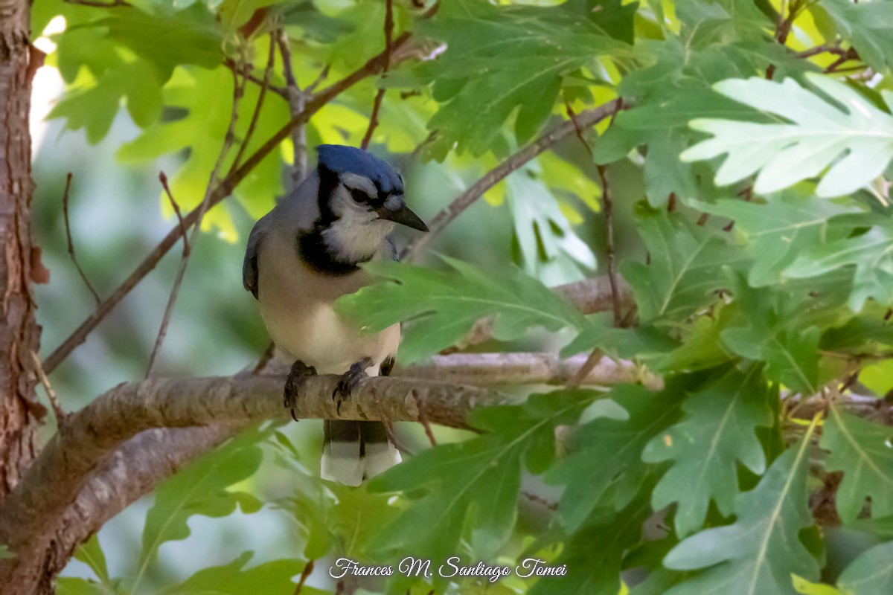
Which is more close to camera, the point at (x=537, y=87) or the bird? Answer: the point at (x=537, y=87)
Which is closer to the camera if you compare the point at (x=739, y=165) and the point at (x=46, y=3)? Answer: the point at (x=739, y=165)
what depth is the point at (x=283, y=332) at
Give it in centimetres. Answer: ~99.0 cm
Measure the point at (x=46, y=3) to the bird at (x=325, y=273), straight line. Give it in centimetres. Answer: ~26.2 cm
